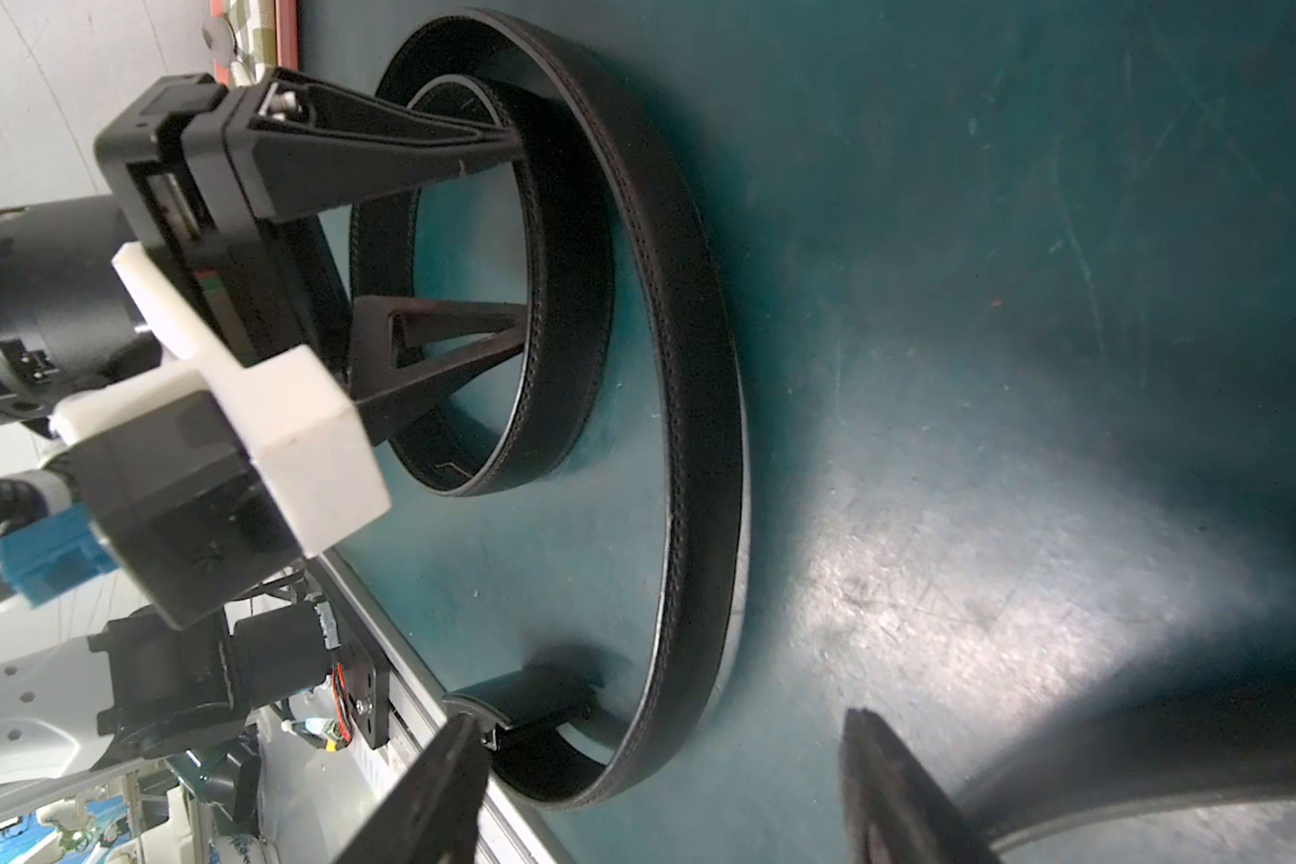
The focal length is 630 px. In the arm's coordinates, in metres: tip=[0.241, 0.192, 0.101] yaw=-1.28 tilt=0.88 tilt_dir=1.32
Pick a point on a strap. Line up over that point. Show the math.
Strap: at (682, 617)
Spot straight below the gripper: (910, 599)
Offset right in the picture ≈ -0.053 m
Offset up in the picture ≈ -0.011 m
Picture right, in the arm's axes = (cos(yaw), sin(yaw)) = (cos(-1.28), sin(-1.28)) = (0.287, -0.958)
Picture up, in the arm's axes = (-sin(yaw), cos(yaw)) = (0.958, 0.287)
Move = offset right · picture right + offset up · picture up = -0.053 · (0.287, -0.958) + (-0.011) · (0.958, 0.287) = (-0.026, 0.048) m
Target = tip + move = (0.241, 0.192) + (-0.026, 0.048) = (0.215, 0.240) m
Distance to move = √((-0.026)² + 0.048²) = 0.055 m
Lined up to begin with (within 0.02 m)? 0.055 ≥ 0.02, so no
